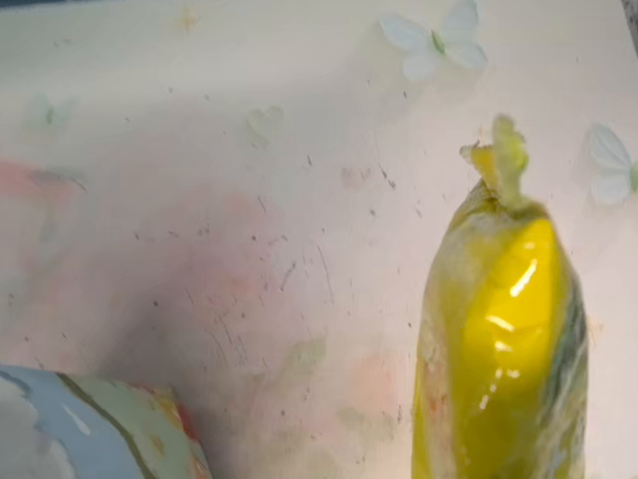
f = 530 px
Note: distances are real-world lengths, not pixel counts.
[request] How far do you reckon the spot at pixel (309, 249) is from the spot at pixel (173, 253)?
[reply] ~0.120 m
[request] Would you say the spot at pixel (167, 429) lies more than 0.57 m from where the camera is?
[reply] no
[request] From this vantage point, how far off is the spot at pixel (72, 100)?
[reply] ~0.611 m
[request] Estimate the distance that separates the spot at pixel (284, 319) and the spot at pixel (72, 100).
[reply] ~0.299 m
[request] Camera-to-spot at pixel (284, 319) range?
[reply] ~0.495 m
[request] depth from camera for the spot at pixel (172, 212)
[reply] ~0.551 m
[request] Is the spot at pixel (453, 31) less than 1 m out from the lens?
[reply] yes
